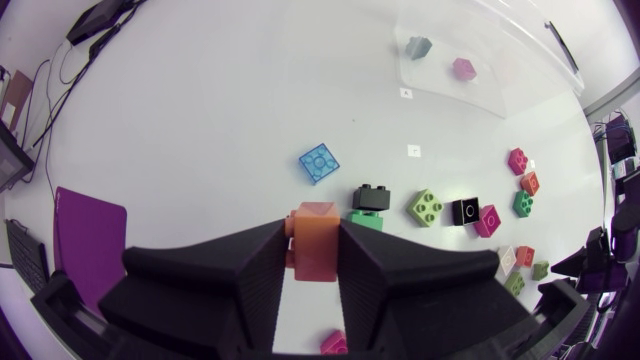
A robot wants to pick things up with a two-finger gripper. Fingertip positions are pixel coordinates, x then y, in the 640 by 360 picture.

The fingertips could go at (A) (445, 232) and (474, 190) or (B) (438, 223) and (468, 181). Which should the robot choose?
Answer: A

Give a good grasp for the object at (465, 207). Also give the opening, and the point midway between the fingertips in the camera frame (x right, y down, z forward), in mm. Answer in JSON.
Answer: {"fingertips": [[453, 233], [469, 190]], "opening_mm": 62, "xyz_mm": [191, 61, 236]}

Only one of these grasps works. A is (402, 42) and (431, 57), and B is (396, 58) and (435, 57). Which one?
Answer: A

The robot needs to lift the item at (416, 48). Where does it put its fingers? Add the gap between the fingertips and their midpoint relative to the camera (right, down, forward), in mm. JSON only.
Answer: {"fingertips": [[402, 49], [430, 50]], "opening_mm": 59, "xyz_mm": [169, -180, 299]}

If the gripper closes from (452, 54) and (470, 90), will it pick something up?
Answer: Yes

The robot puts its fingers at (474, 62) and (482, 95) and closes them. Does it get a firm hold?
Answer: No

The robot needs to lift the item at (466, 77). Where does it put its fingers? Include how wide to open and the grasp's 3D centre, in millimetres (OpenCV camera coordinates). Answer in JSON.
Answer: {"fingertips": [[455, 54], [467, 90]], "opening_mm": 79, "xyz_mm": [254, -154, 297]}

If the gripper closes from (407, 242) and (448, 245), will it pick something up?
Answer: No

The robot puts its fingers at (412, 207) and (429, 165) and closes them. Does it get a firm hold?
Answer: No

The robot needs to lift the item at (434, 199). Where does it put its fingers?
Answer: [[407, 193], [436, 223]]

